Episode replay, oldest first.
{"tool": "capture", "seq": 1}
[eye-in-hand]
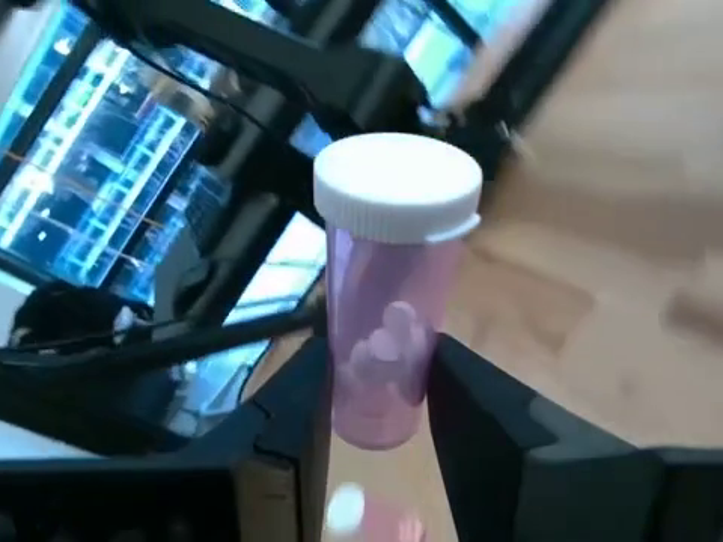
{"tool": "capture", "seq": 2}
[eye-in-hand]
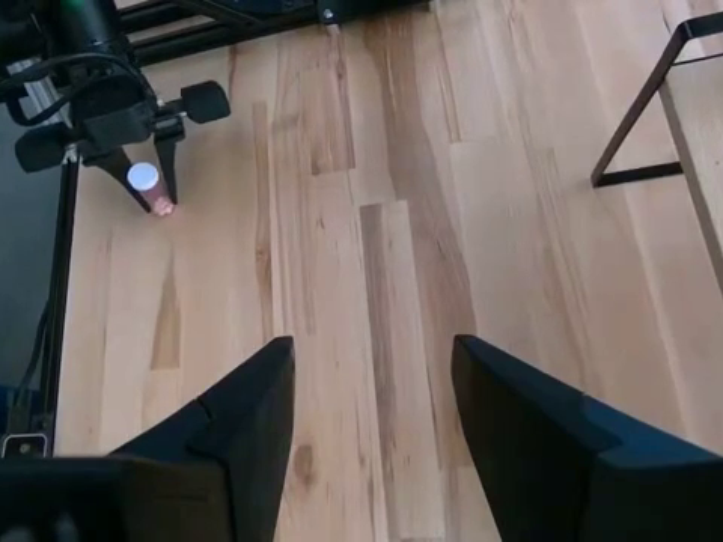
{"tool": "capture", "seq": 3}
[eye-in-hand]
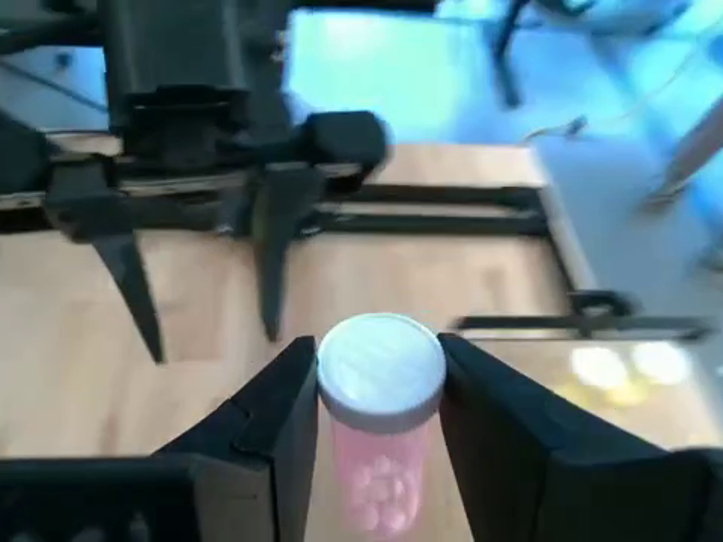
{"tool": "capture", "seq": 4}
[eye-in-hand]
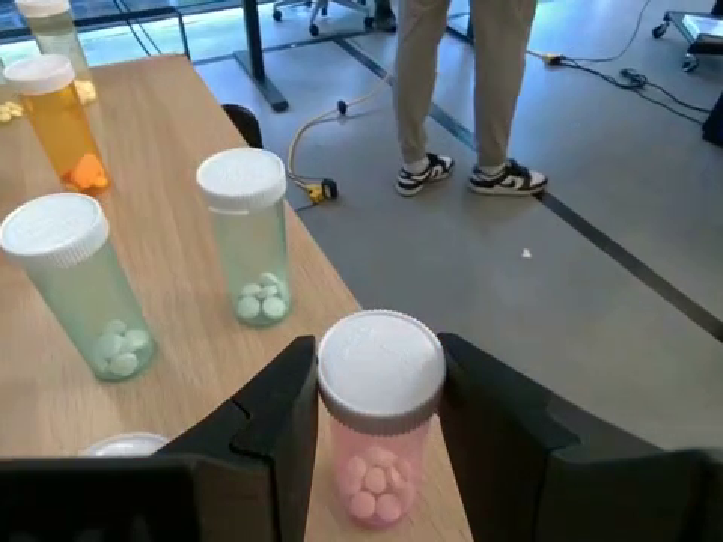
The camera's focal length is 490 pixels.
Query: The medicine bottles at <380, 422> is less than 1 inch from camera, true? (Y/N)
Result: N
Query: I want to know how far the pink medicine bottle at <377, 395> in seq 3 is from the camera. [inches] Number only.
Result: 3.6
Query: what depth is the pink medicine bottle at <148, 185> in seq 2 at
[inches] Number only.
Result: 16.9
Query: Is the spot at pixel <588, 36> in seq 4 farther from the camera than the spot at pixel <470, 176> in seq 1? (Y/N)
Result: Y
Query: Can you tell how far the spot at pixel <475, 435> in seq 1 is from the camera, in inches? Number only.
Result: 2.9
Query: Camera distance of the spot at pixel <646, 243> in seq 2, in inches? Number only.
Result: 15.7
